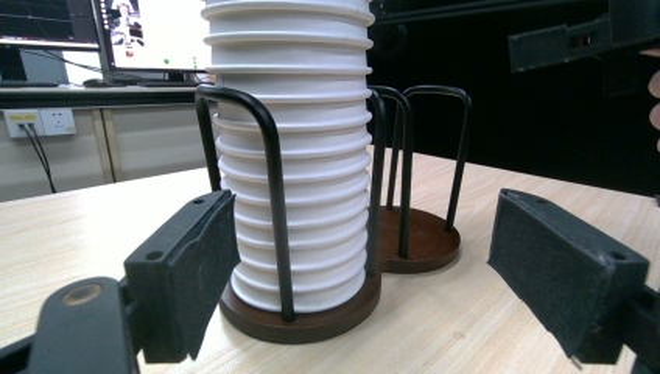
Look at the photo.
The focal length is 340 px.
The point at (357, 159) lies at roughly 17.6 centimeters from the camera.
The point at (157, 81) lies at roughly 163.4 centimeters from the camera.
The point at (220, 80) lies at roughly 16.0 centimeters from the camera.
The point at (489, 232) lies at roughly 31.4 centimeters from the camera.
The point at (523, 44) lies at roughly 22.0 centimeters from the camera.
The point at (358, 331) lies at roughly 19.2 centimeters from the camera.
